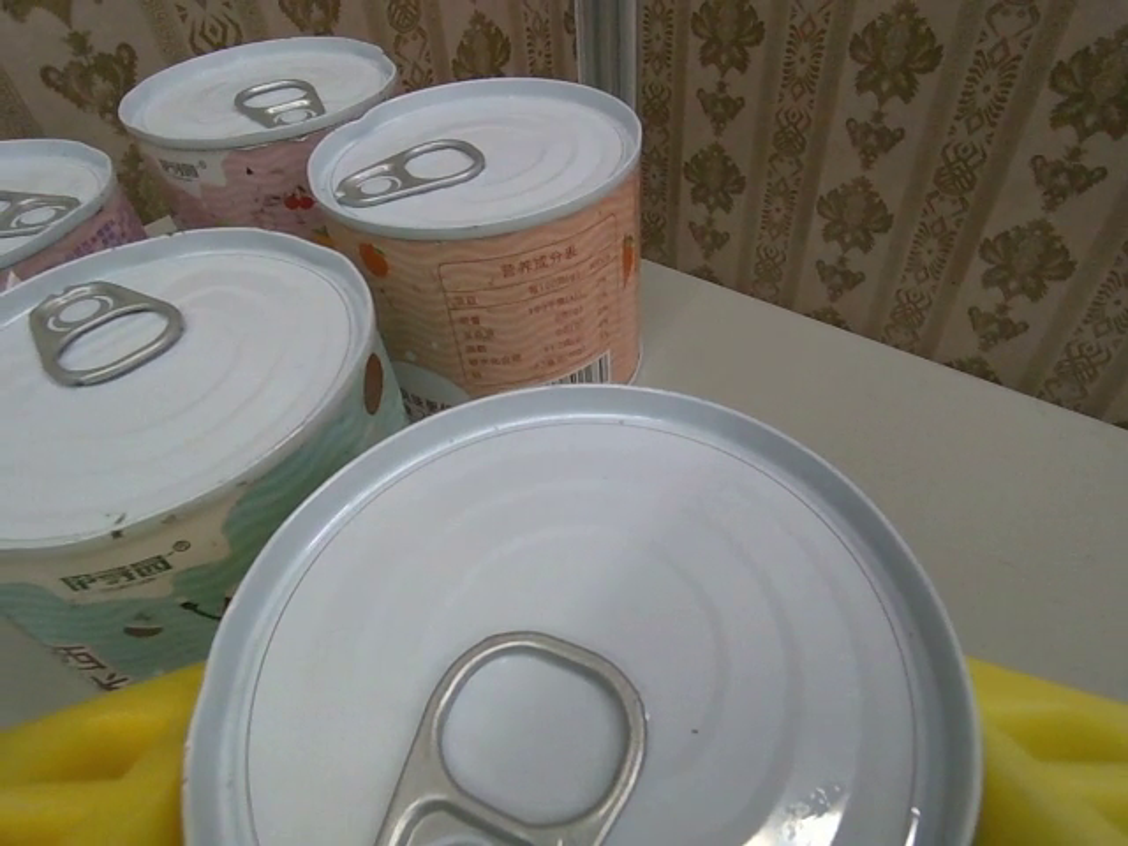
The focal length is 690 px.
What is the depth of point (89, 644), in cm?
9.9
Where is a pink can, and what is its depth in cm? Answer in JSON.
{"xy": [64, 207], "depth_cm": 14.6}
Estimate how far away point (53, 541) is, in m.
0.083
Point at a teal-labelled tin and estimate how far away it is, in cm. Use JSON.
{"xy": [138, 510], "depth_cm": 8.5}
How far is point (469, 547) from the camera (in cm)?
8.1
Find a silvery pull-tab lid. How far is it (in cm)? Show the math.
Pixel: (432, 811)
Endpoints: (415, 739), (644, 739)
Size in pixels = 644 - 415 = 229 px
Actual size: about 2.2 cm
Distance from the camera = focal length * actual size / size in pixels = 690 * 2.2 / 229 = 6.6 cm
